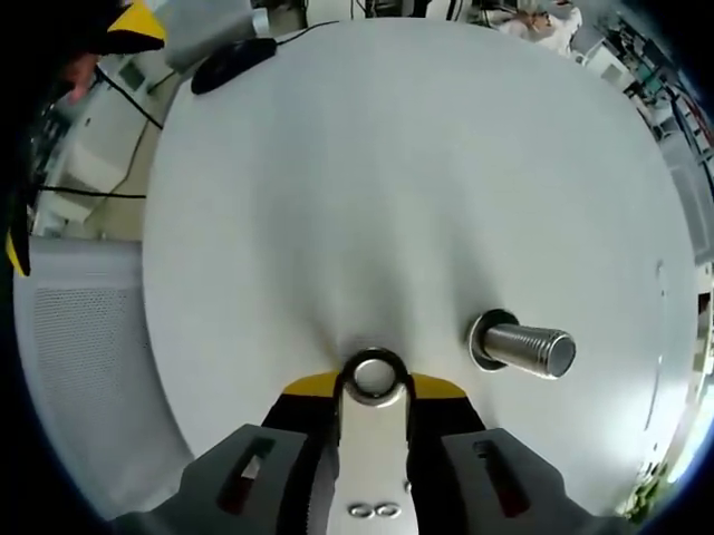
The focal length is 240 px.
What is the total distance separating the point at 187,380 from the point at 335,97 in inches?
9.82

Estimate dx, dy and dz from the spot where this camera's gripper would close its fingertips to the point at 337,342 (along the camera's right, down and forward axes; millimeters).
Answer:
(-21, -22, 4)

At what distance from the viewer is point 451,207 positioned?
13.8cm

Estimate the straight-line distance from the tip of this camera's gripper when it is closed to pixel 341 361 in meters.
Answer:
0.021

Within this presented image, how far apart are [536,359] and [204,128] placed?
289 millimetres

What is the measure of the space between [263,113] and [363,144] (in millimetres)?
97

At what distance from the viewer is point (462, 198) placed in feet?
0.456

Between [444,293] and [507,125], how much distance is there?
160mm

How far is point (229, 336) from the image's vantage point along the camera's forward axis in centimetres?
13.0

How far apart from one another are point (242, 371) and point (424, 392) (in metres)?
0.112

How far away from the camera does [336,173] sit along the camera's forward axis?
142 millimetres

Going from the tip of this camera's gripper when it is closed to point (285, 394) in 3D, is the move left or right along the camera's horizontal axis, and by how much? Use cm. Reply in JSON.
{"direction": "left", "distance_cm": 3.6}

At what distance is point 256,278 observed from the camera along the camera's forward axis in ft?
0.441

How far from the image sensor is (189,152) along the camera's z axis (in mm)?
150

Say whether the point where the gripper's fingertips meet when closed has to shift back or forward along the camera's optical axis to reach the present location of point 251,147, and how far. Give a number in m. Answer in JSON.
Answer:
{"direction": "forward", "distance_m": 0.022}

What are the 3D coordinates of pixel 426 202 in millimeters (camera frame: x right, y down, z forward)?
(37, -44, 139)

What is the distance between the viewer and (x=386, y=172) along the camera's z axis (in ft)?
0.465

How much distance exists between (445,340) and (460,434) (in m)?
0.074

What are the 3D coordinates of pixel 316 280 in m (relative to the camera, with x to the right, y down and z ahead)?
(-0.029, 0.004, 0.134)

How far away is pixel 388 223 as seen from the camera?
0.450 ft

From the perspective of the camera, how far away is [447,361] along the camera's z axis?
0.415 ft

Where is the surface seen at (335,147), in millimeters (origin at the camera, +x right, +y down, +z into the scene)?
(-22, -86, 145)
